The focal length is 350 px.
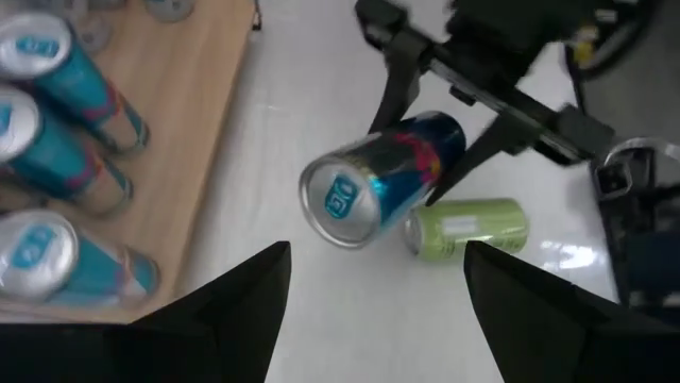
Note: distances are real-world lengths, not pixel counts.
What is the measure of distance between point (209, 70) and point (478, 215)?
342mm

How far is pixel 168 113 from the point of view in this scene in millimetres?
372

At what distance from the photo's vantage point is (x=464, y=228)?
352mm

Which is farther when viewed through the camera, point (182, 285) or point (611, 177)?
point (611, 177)

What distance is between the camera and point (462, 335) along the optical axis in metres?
0.38

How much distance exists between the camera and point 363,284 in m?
0.39

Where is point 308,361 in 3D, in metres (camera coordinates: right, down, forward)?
(-0.036, 0.171, 0.353)

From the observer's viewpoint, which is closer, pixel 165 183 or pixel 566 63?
pixel 165 183

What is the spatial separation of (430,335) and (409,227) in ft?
0.40

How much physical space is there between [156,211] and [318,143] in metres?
0.20

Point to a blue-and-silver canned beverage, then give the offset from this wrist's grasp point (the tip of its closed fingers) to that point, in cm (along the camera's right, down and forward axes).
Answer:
(381,175), offset (1.1, -3.0, 7.9)

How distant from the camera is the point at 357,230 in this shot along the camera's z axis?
193 millimetres

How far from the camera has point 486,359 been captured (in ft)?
1.24

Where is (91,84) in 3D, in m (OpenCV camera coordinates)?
(-0.193, -0.085, 0.261)

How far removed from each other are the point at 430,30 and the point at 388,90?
1.113ft

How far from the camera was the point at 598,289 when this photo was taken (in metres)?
0.42

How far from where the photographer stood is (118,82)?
1.233 feet
